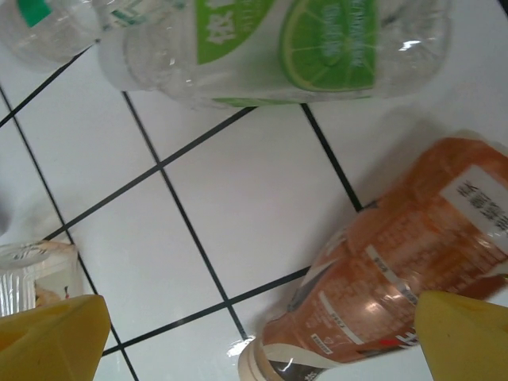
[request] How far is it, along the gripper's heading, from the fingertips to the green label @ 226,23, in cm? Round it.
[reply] About 8 cm, forward only.
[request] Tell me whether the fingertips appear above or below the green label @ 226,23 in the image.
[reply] The fingertips appear below the green label @ 226,23 in the image.
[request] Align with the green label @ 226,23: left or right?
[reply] Left, I think.
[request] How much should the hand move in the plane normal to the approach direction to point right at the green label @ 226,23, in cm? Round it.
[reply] It's 1 cm to the left and 8 cm up.
